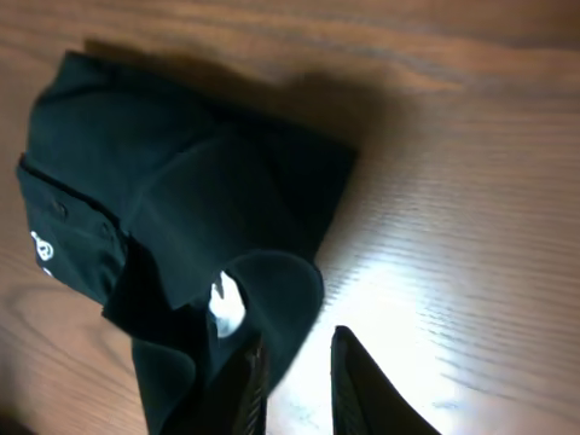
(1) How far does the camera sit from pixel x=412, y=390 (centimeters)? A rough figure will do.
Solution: 24 cm from the camera.
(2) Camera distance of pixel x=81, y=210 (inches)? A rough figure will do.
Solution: About 9 in.
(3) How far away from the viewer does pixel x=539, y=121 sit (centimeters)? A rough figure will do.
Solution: Somewhere near 18 cm.
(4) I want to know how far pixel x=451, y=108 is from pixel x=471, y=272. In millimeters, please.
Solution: About 89 mm.
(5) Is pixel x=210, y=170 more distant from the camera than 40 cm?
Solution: No
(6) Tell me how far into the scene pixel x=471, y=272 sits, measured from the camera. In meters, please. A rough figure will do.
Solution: 0.21 m, roughly.
